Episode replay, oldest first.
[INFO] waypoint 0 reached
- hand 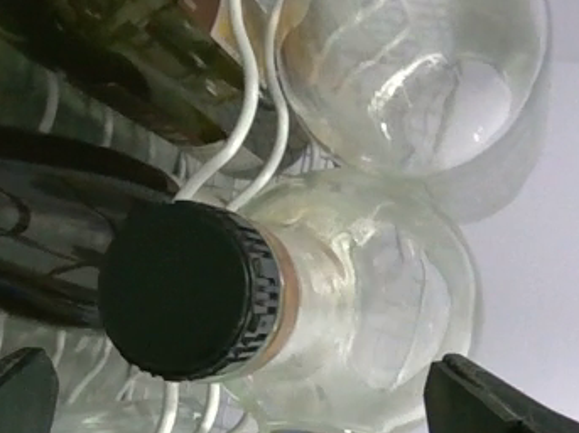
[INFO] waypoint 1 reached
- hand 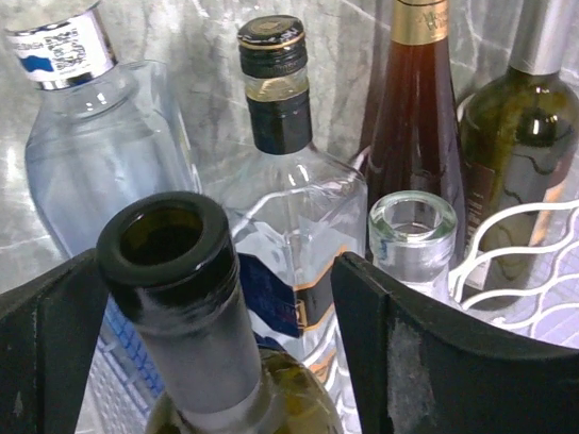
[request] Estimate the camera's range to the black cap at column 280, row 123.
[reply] 20.6 cm
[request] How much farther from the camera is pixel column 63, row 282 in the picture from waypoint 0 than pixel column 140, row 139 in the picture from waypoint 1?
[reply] 8.1 cm
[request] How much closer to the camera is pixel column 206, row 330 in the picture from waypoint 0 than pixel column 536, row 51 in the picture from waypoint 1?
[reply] 18.5 cm
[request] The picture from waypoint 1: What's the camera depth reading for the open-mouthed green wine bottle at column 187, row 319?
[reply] 9.6 cm
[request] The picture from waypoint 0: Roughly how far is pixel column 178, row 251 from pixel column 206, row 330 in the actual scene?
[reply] 1.3 cm
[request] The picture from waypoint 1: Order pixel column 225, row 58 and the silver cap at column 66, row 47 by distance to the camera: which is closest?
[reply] the silver cap at column 66, row 47
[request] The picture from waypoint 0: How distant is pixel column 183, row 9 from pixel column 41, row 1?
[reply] 4.8 cm
